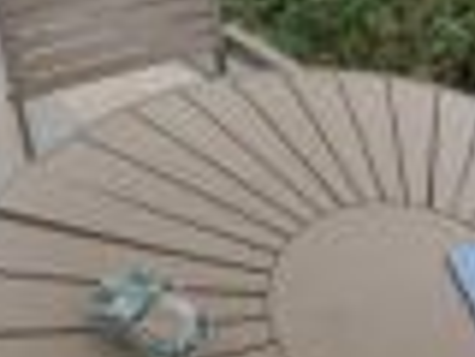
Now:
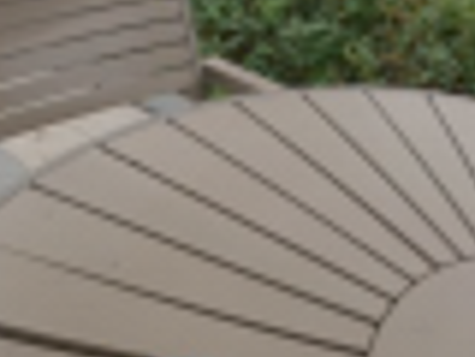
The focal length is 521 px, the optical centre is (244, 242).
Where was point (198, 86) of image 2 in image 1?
[220, 51]
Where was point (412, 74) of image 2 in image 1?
[427, 44]
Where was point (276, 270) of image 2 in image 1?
[233, 201]
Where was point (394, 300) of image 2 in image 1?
[303, 225]
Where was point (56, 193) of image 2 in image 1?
[98, 143]
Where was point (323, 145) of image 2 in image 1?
[288, 117]
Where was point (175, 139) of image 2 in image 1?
[182, 108]
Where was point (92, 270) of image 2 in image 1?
[118, 195]
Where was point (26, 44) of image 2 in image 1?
[74, 14]
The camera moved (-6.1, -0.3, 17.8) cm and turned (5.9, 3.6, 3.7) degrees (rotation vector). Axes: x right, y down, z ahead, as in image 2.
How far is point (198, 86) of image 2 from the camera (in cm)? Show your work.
In image 1: (220, 51)
Lens distortion: too large to triangulate
Depth by eye ≈ 96.9 cm
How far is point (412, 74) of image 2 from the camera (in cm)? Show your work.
In image 1: (427, 44)
Lens distortion: too large to triangulate
Depth by eye ≈ 173.8 cm
